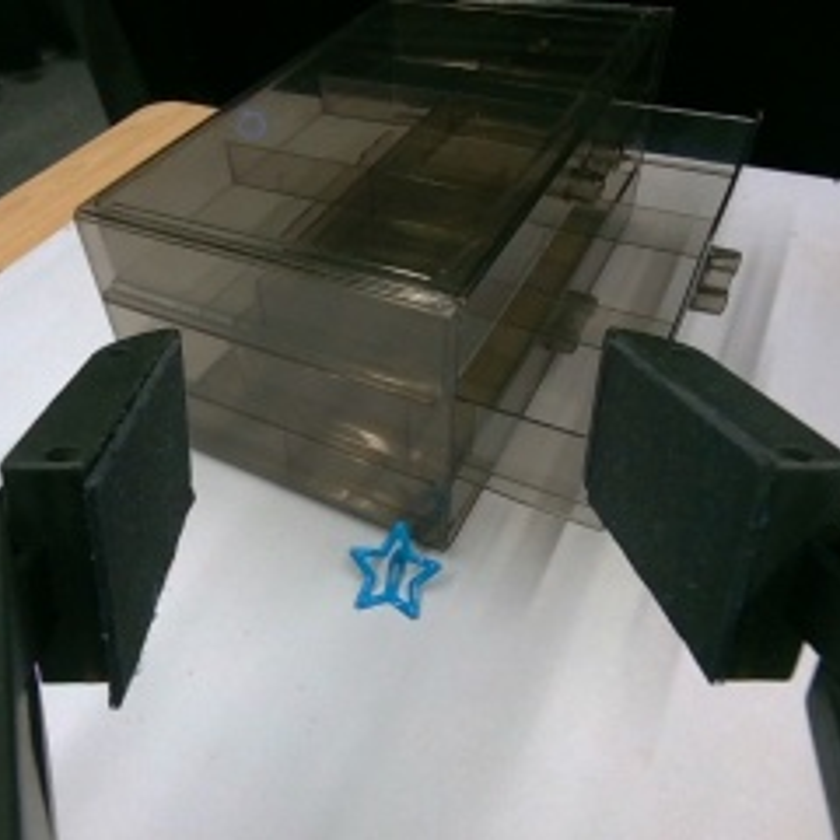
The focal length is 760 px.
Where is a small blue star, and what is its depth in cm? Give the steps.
Location: (400, 554)
Edge pixels: (353, 559), (436, 576)
Apparent span = sqrt((436 - 353)^2 + (576 - 559)^2) = 85 px
Real span ≈ 2.8 cm
Depth = focal length * real span / apparent span = 760 * 2.8 / 85 = 25.0 cm
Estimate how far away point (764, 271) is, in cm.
36.4
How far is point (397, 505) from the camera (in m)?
0.259
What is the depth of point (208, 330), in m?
0.252
